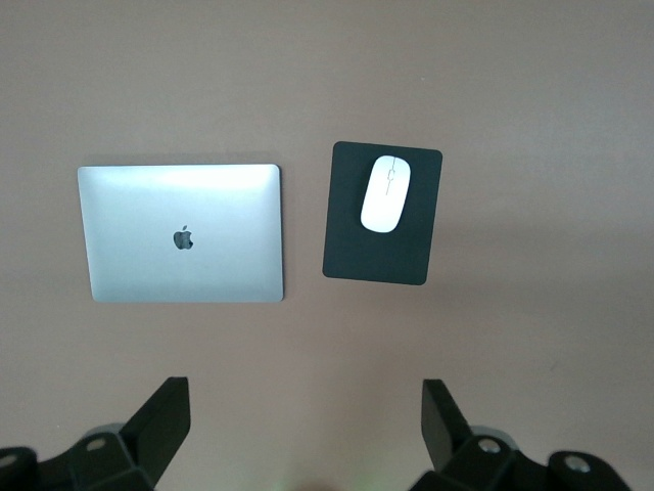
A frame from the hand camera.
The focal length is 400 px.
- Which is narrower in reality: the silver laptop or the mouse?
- The mouse.
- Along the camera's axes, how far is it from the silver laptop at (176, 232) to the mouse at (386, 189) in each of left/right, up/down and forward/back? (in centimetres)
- Right 31.8 cm, then up 6.1 cm, then back 3.0 cm.
